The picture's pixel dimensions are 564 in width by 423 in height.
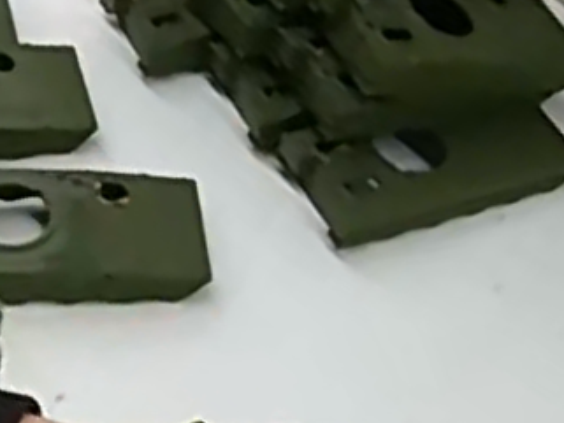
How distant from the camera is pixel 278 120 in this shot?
429mm

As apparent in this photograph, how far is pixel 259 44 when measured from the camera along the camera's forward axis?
42.9 centimetres

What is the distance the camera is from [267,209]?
0.42m

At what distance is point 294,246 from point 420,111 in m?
0.06

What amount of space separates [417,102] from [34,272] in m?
0.14

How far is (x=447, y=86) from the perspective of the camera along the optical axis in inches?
16.35

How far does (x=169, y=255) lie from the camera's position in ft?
1.26

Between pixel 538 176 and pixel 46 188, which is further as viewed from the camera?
pixel 538 176

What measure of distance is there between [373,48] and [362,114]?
0.02m

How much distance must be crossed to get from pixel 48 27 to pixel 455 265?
0.583ft

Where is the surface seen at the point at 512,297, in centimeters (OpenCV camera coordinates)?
(7.9, 3.0, 41.4)

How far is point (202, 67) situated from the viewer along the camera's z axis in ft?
1.50

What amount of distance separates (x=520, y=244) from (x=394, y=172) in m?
0.05

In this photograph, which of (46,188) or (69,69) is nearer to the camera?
(46,188)

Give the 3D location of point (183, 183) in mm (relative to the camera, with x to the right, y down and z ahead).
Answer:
(-34, -10, 407)

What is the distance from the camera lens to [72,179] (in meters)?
0.39

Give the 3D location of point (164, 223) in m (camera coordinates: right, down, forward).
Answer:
(-0.039, 0.004, 0.392)

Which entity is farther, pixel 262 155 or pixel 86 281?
pixel 262 155

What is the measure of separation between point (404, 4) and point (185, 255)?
11.8 cm

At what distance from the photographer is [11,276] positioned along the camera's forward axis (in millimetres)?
362

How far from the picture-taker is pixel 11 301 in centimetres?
36.4
